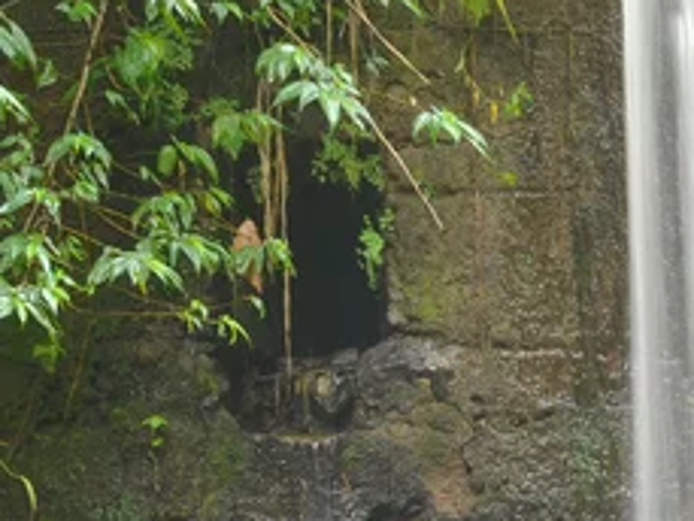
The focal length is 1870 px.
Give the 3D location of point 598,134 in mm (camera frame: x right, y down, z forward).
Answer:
(864, -434, 6419)

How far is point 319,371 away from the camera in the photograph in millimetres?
6465

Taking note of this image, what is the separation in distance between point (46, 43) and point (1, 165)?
0.89 meters

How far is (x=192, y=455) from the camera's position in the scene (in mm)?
6384

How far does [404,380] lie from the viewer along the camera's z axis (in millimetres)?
6308

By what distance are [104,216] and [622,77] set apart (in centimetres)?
181

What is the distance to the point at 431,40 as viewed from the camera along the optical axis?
6.43 m

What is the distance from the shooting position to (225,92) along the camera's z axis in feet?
21.2

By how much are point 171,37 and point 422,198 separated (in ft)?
3.12

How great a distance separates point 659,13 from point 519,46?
49 cm

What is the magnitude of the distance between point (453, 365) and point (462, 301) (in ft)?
0.71

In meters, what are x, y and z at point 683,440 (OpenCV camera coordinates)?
(1.13, 0.61, 6.24)

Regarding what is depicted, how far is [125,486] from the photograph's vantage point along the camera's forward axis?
640cm

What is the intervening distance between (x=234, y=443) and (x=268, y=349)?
39 cm

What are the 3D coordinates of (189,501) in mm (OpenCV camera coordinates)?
(-528, 811, 6359)

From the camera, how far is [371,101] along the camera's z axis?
6361 millimetres

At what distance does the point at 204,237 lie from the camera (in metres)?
5.92
